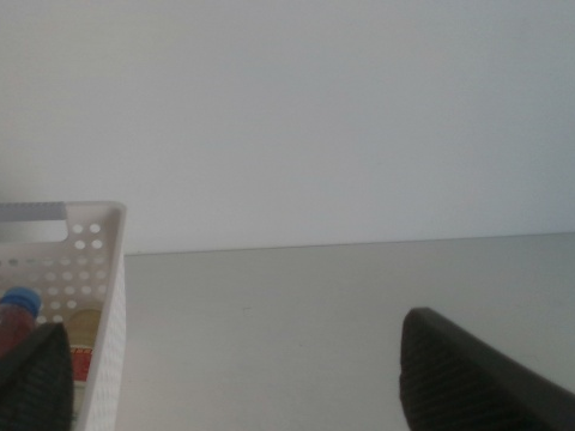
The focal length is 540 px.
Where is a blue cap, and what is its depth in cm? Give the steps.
Position in the image: (20, 295)
Edges: (6, 292), (40, 306)
Apparent span = sqrt((40 - 6)**2 + (306 - 292)**2) = 37 px
True span ~ 3.0 cm
Depth = focal length * true span / apparent span = 540 * 3.0 / 37 = 43.8 cm
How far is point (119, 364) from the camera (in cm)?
46.9
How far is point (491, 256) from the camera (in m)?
0.668
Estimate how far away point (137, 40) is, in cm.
54.9
